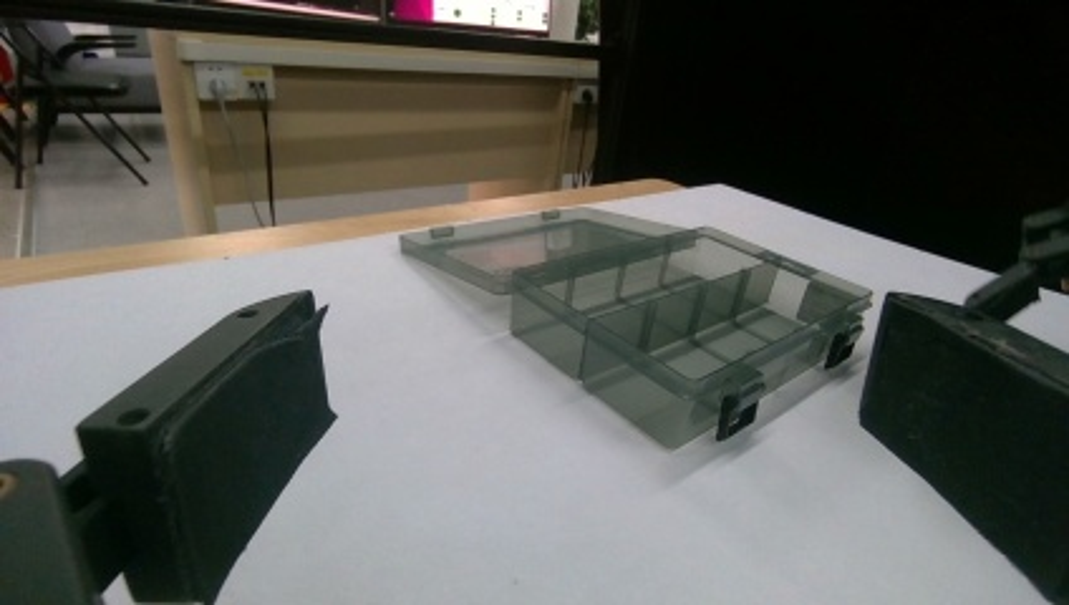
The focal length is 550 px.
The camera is 175 mm above the table.
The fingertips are 123 mm off the table.
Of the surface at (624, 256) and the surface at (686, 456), the surface at (624, 256) is higher.
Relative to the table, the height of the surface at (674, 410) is 21 mm.
